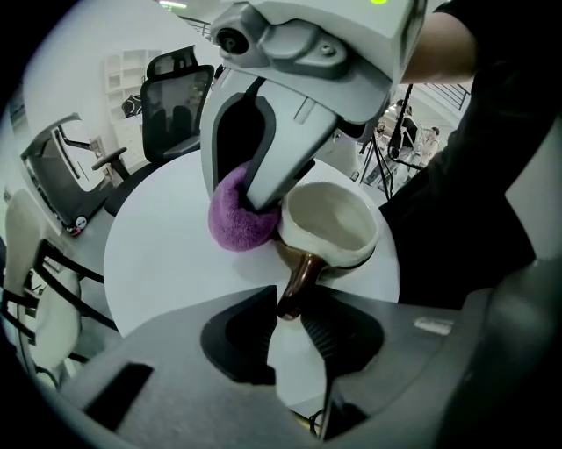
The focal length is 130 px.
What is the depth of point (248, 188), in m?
0.101
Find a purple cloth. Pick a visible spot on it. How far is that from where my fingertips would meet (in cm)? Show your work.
Where the fingertips would meet: at (293, 283), depth ≈ 11.0 cm
Purple cloth: at (239, 230), depth ≈ 9.7 cm
Ahead = object depth − fingertip depth = 9.7 − 11.0 = -1.3 cm
Right of the fingertips ≈ -4.2 cm
Down from the fingertips ≈ -4.8 cm
Straight-line distance = √(ahead² + right² + down²) = √((-1.3)² + (-4.2)² + (-4.8)²) = 6.5 cm
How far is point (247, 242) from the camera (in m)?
0.102
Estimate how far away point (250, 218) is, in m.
0.099
